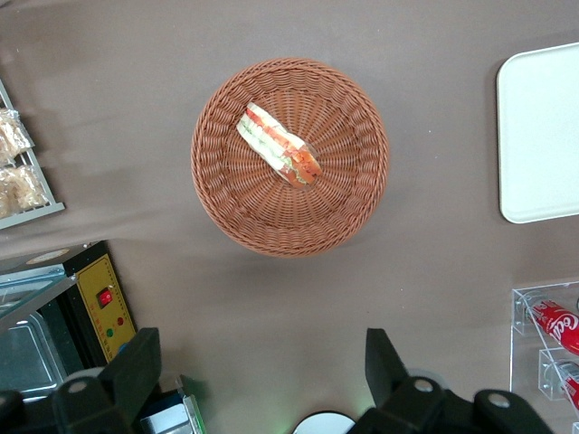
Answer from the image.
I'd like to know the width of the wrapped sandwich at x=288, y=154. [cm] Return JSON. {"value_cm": 5.0}
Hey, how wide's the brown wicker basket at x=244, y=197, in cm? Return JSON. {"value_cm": 28.9}
